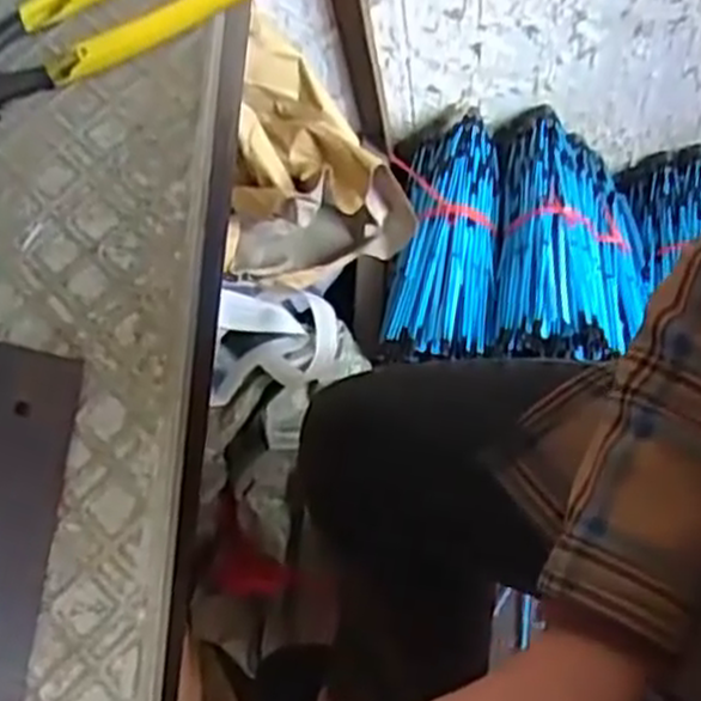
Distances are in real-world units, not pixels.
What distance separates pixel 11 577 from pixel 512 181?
817 millimetres

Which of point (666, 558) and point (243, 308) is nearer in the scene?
point (666, 558)

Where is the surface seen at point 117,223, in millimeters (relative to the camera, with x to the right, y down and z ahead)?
(-94, -51, 385)

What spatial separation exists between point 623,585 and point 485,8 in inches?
29.79

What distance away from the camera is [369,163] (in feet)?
2.870

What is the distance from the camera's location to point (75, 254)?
382 millimetres

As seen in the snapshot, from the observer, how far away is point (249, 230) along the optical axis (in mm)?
988

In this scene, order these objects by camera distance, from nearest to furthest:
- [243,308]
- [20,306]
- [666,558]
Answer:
1. [666,558]
2. [20,306]
3. [243,308]

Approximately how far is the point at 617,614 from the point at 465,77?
2.722ft

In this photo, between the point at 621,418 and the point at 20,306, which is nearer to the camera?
the point at 621,418

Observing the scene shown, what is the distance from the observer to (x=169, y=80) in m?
0.409

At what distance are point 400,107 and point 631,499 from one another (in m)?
0.841

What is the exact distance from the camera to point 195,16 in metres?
0.413

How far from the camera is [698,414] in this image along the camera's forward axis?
319 mm

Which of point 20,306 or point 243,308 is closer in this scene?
point 20,306

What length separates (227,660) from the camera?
3.271 ft

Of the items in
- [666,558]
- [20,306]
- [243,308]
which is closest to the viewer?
[666,558]

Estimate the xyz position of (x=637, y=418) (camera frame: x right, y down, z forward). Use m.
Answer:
(0.107, 0.026, 0.331)

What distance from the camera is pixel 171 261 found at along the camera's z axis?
0.375 meters

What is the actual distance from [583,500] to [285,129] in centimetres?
66.6

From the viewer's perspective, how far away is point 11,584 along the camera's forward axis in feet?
1.068

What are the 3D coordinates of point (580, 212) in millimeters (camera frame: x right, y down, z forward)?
(250, -147, 981)

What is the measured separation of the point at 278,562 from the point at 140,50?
26.83 inches
